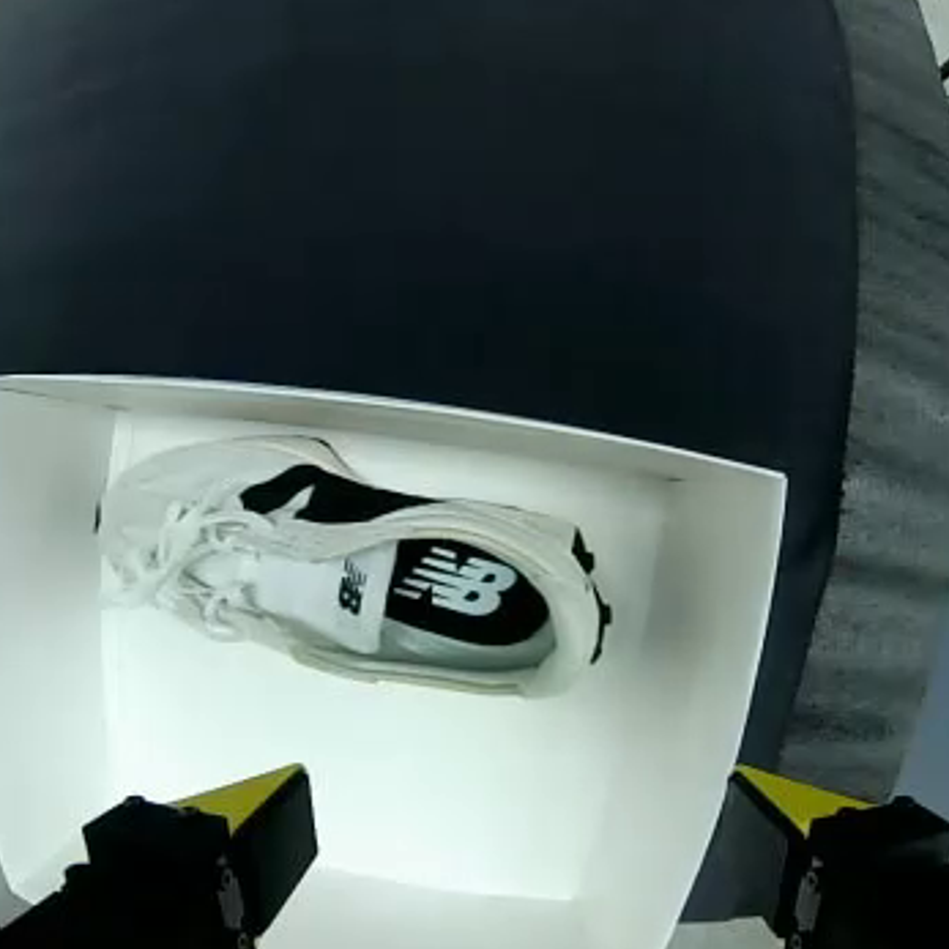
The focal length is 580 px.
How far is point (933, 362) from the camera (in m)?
0.33
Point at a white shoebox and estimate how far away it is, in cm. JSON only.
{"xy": [488, 901], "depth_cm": 35.0}
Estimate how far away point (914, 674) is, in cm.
35.4
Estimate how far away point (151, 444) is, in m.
0.32
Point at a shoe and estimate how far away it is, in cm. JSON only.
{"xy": [263, 542], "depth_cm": 24.3}
